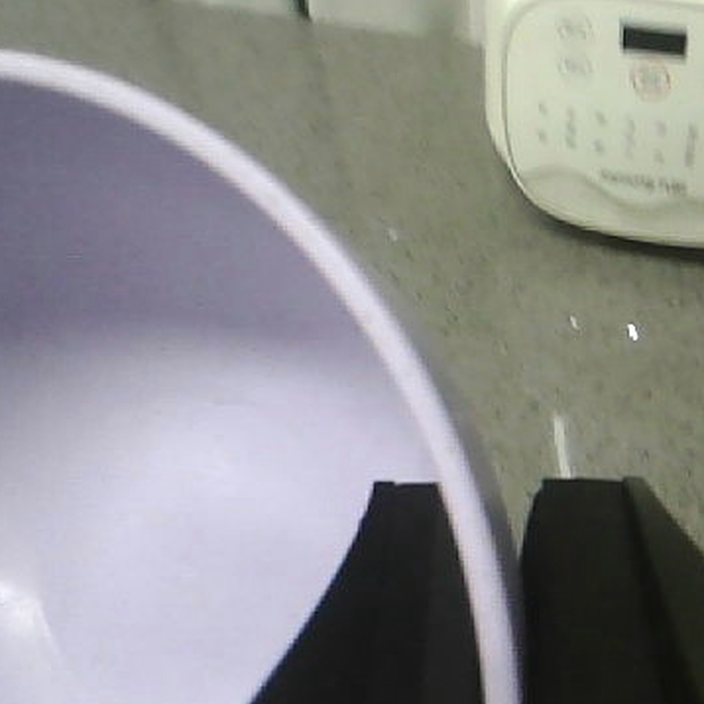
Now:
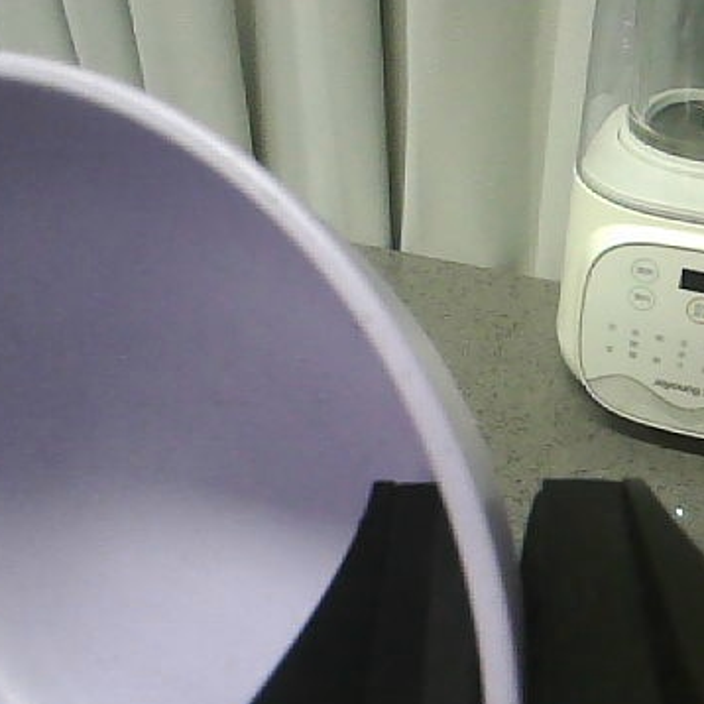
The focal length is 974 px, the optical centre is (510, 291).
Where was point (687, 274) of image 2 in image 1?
[629, 31]
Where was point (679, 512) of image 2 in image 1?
[632, 331]
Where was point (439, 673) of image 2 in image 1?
on the gripper
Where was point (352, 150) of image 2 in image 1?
out of view
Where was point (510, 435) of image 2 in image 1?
[429, 244]
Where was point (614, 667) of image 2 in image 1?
on the gripper
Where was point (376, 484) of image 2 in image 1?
on the gripper
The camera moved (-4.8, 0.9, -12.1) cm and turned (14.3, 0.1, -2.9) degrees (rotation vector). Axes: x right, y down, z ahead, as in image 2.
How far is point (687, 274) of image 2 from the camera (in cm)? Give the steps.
Match in image 1: (629, 31)
Lens distortion: small
With the camera's turn undone = (629, 31) rotated by (-14.3, -0.1, 2.9) degrees = (630, 286)
Shift in x = 630 − 687 = -57 px
Pixels from centre = 630 − 510 = 120 px
Depth = (focal length × move right − pixels from centre × move ahead) ÷ shift = (974 × (-4.8) − 120 × (-12.1)) ÷ (-57) = (-4675.2 − (-1452)) ÷ (-57) = -3223.2 ÷ (-57) = 56.5 cm
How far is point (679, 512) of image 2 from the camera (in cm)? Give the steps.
Match in image 1: (632, 331)
Lens distortion: small
With the camera's turn undone = (632, 331) rotated by (-14.3, -0.1, 2.9) degrees = (627, 589)
Shift in y = 589 − 512 = 77 px
Pixels from centre = 589 − 291 = 298 px
Depth = (focal length × move down − pixels from centre × move ahead) ÷ shift = (974 × 0.9 − 298 × (-12.1)) ÷ 77 = (876.6 − (-3605.8)) ÷ 77 = 4482.4 ÷ 77 = 58.2 cm
